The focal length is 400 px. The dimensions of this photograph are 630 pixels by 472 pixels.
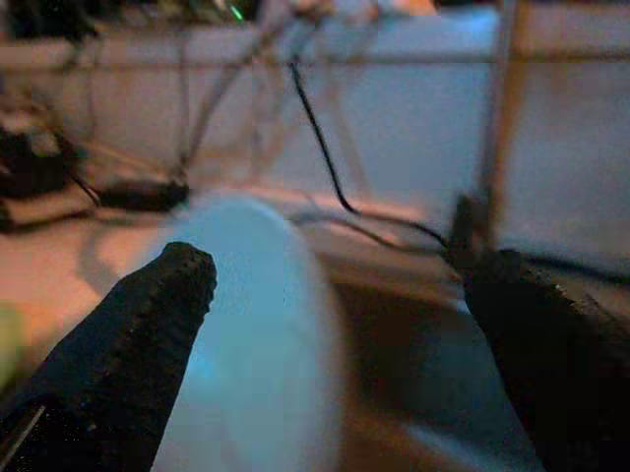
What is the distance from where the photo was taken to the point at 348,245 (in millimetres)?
470

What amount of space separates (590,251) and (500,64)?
0.649 feet

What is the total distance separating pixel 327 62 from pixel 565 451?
0.42 m

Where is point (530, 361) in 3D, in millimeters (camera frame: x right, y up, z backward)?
(42, -26, -77)

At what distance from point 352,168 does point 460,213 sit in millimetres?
149

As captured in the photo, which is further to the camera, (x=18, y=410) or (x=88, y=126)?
(x=88, y=126)

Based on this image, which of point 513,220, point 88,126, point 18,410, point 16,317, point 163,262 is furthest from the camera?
point 88,126

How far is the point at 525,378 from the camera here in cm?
7.8

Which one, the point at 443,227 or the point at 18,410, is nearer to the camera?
the point at 18,410

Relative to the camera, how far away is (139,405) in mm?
65

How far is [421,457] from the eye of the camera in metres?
0.41

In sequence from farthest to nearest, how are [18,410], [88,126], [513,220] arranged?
1. [88,126]
2. [513,220]
3. [18,410]

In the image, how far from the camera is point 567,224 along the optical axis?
37.9 cm

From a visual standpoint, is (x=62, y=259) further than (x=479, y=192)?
Yes

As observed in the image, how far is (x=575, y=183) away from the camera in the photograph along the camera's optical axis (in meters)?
0.36

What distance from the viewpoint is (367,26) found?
389 millimetres

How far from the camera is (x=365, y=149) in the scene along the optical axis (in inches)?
17.56

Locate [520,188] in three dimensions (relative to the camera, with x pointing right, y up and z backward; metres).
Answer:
(0.201, 0.040, -0.384)

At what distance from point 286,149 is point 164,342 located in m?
0.44

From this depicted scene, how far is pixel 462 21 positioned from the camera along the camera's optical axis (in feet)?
1.14

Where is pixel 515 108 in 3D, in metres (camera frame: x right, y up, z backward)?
(0.181, 0.109, -0.353)

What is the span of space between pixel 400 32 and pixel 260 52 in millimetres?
163

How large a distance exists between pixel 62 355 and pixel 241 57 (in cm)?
46.4
